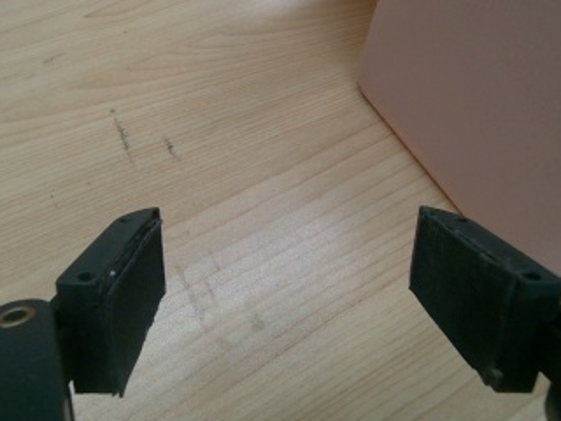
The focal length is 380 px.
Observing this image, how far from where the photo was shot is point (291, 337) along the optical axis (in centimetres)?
16.4

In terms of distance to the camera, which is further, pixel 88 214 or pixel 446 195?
pixel 446 195

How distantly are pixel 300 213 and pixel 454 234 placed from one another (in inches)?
4.14

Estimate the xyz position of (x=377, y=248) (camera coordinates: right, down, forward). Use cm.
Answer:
(4.5, 1.8, 18.4)

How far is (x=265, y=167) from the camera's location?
0.649ft

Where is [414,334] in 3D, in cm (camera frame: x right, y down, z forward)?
(5.8, 5.3, 16.9)

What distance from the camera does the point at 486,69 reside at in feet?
0.49

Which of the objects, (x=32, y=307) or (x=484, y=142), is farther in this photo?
(x=484, y=142)

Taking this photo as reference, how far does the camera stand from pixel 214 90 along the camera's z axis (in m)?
0.22

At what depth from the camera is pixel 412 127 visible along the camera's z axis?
0.20 metres

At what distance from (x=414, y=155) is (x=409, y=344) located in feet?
0.31

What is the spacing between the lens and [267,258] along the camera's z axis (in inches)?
6.99

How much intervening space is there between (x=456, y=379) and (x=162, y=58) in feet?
0.74

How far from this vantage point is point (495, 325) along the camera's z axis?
0.07m

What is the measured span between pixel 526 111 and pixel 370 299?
0.310ft

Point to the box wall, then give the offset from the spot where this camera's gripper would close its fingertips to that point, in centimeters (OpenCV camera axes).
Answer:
[511, 114], offset (8.6, -4.4, 3.6)

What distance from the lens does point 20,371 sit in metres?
0.05
